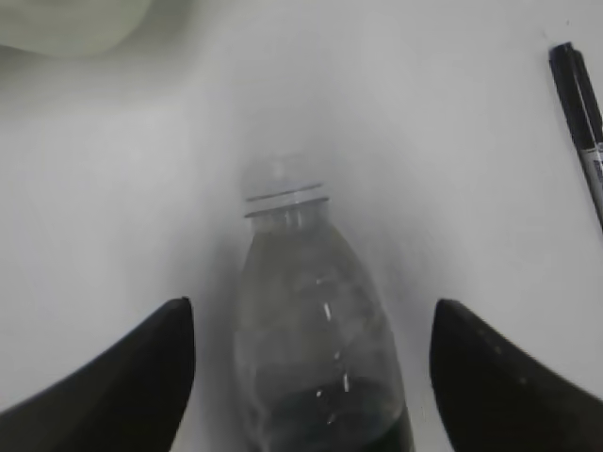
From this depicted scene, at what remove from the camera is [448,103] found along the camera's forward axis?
212mm

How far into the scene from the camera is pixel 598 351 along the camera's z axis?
0.739ft

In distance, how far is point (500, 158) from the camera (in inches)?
8.49

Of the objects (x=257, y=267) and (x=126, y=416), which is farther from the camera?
(x=257, y=267)

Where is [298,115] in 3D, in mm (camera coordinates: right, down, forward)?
(-1, -41, 203)

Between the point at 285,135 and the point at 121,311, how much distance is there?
10.1 centimetres

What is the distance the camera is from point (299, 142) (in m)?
0.203

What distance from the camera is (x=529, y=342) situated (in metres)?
0.220

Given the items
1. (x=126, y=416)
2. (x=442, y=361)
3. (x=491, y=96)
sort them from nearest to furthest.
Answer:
(x=126, y=416) → (x=442, y=361) → (x=491, y=96)

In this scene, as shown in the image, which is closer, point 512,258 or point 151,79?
point 151,79

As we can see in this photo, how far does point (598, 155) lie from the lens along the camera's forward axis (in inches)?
8.37

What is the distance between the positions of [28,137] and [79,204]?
33 millimetres

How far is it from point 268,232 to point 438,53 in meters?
0.111

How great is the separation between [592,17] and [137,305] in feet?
0.807

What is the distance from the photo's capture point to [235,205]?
0.200 m

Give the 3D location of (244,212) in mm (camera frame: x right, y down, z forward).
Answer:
(-25, 1, 200)

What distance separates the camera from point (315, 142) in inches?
8.02

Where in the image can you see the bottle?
[315,349]
